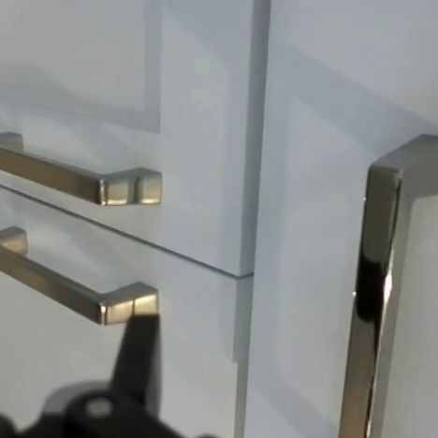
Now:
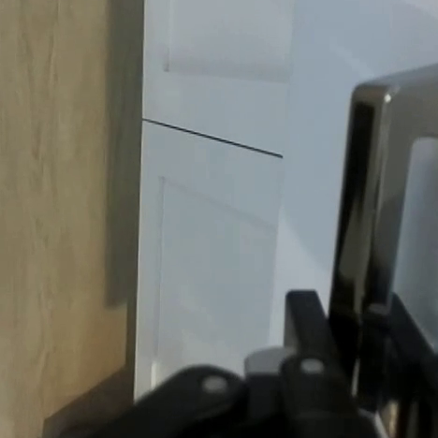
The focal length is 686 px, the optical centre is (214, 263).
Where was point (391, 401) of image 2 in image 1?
on the gripper
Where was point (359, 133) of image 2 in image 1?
moved
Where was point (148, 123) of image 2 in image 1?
out of view
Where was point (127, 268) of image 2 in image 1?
out of view
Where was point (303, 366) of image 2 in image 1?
on the gripper
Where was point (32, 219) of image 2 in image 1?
out of view
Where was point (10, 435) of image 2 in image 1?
out of view
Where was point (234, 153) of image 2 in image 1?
out of view
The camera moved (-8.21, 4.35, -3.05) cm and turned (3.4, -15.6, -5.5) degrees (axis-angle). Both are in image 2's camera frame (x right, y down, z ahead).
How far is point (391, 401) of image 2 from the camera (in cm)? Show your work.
Match in image 1: it moves with the camera, so can't triangulate
Depth by eye: about 14.1 cm
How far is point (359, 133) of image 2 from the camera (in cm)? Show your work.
Match in image 1: it moved, so can't triangulate
Depth by eye: about 14.2 cm
